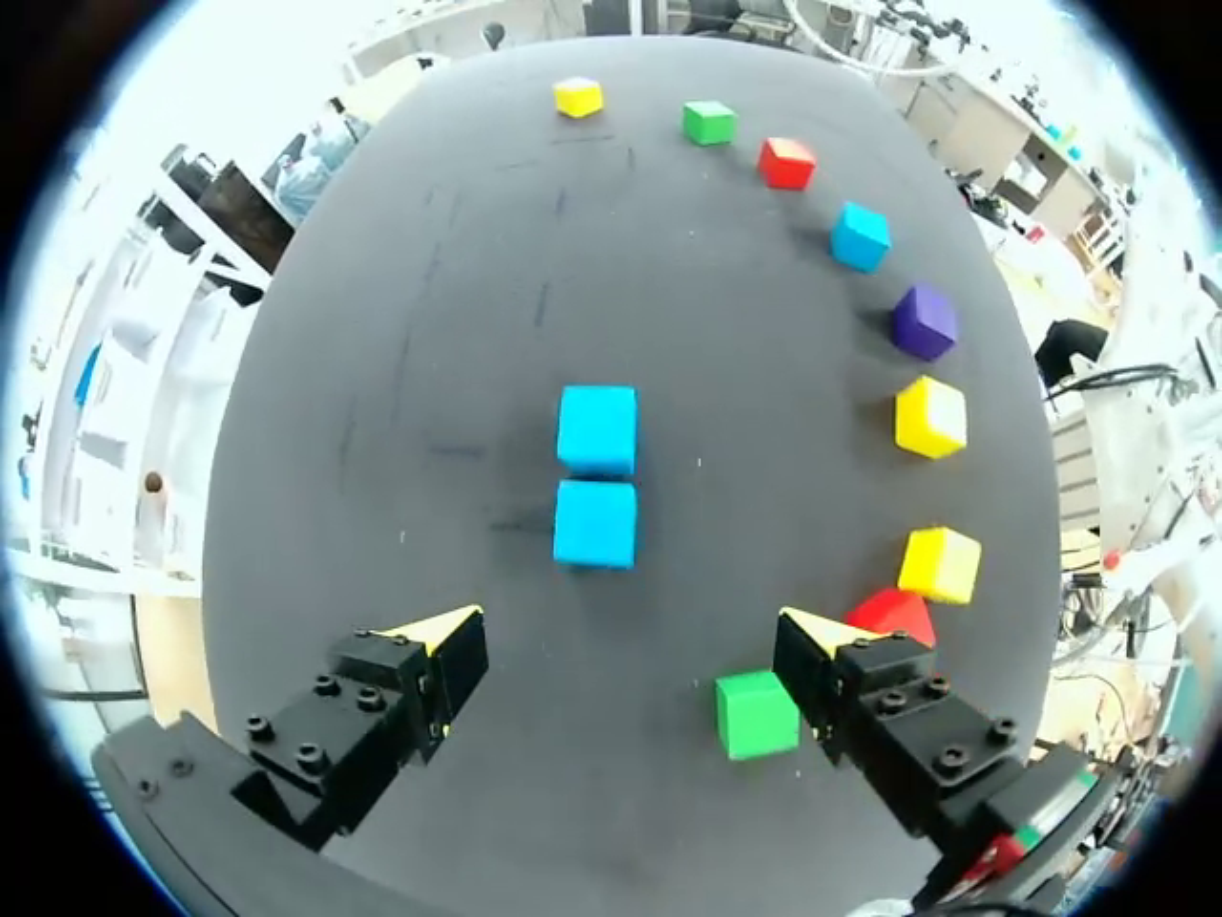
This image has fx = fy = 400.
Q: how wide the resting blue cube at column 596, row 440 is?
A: 0.031 m
